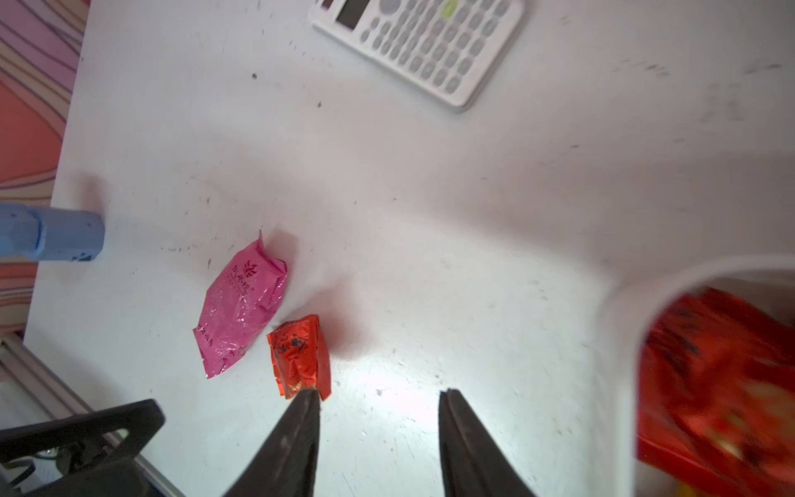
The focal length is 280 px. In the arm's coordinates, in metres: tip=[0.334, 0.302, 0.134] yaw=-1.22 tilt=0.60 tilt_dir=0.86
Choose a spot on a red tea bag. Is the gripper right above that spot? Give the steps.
Red tea bag: pixel (301, 352)
Going straight down, the gripper lands at: (441, 328)
Error right in the image: about -0.097 m
Error up in the image: about -0.016 m
Image right, in the arm's axes = (cos(yaw), sin(yaw)) = (cos(-1.22), sin(-1.22)) = (0.344, -0.939)
Image up, in the arm's axes = (-sin(yaw), cos(yaw)) = (0.939, 0.344)
Move = error right * image right + error up * image up = -0.097 * (0.344, -0.939) + (-0.016) * (0.939, 0.344) = (-0.048, 0.086) m
New position = tip + move = (0.334, 0.302) + (-0.048, 0.086) = (0.286, 0.388) m
Length of the move = sqrt((-0.048)^2 + 0.086^2) = 0.098 m
Lined up (within 0.02 m)? 0.098 >= 0.02, so no
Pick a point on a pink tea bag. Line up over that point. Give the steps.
Pink tea bag: pixel (240, 307)
Going straight down, the gripper lands at: (441, 328)
Error right in the image: about -0.167 m
Error up in the image: about 0.011 m
Image right, in the arm's axes = (cos(yaw), sin(yaw)) = (cos(-1.22), sin(-1.22)) = (0.344, -0.939)
Image up, in the arm's axes = (-sin(yaw), cos(yaw)) = (0.939, 0.344)
Move = error right * image right + error up * image up = -0.167 * (0.344, -0.939) + 0.011 * (0.939, 0.344) = (-0.047, 0.161) m
New position = tip + move = (0.334, 0.302) + (-0.047, 0.161) = (0.287, 0.463) m
Length of the move = sqrt((-0.047)^2 + 0.161^2) = 0.168 m
Lined up already (within 0.02 m)? 0.168 >= 0.02, so no
